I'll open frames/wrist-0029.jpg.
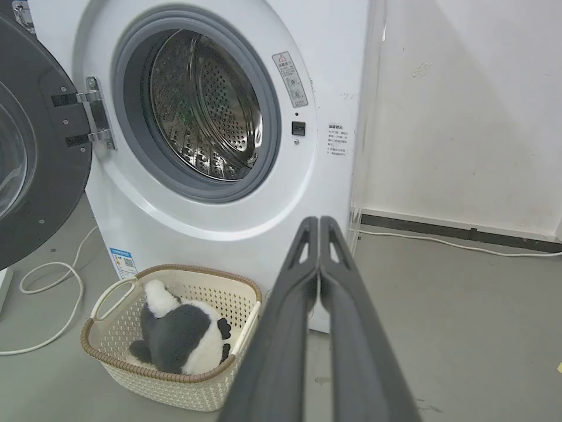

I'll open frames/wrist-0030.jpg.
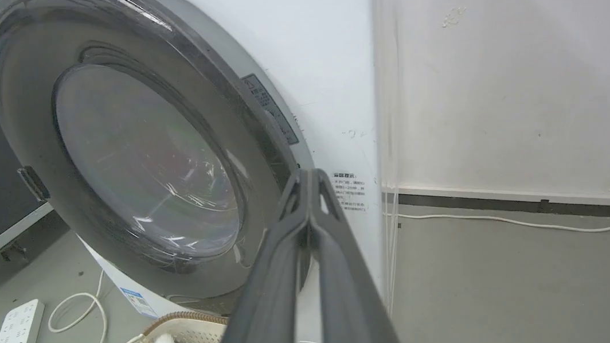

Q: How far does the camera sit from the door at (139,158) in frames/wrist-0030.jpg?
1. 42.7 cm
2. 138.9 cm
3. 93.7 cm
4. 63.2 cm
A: 1
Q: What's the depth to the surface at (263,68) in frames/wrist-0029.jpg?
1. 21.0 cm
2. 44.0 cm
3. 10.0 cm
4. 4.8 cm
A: 2
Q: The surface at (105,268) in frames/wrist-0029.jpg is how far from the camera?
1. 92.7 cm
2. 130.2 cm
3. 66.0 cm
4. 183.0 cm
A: 1
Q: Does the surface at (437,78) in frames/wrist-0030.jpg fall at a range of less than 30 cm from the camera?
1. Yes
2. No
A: 2
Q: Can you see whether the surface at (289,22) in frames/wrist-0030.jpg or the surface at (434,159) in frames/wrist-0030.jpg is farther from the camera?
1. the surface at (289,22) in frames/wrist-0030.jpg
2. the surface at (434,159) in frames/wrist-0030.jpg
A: 2
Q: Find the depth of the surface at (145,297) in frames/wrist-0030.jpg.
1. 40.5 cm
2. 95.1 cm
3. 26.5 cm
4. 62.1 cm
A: 4
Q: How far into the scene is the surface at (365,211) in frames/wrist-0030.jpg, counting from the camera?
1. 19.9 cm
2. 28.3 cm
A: 2
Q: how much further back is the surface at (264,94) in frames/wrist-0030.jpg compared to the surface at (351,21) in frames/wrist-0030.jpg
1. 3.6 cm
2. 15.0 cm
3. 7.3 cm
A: 1
